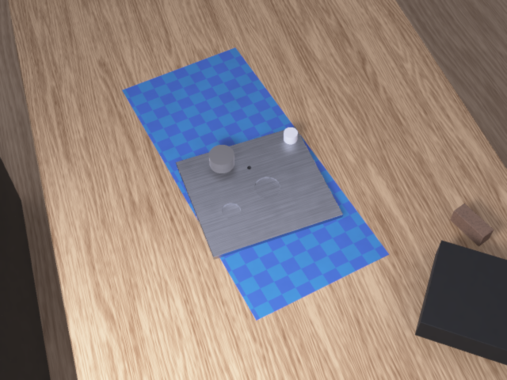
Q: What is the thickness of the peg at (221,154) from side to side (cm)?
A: ~4.1 cm
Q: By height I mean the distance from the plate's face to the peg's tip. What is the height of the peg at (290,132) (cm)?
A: ~1.7 cm
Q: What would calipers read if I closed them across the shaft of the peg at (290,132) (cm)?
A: ~2.3 cm
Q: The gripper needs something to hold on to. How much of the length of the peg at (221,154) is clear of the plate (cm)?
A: ~2.3 cm
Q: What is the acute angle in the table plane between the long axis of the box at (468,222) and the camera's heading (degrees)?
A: ~37 degrees
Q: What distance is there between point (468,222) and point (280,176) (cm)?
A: ~29.7 cm
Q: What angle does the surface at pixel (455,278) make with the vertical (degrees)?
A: ~90 degrees
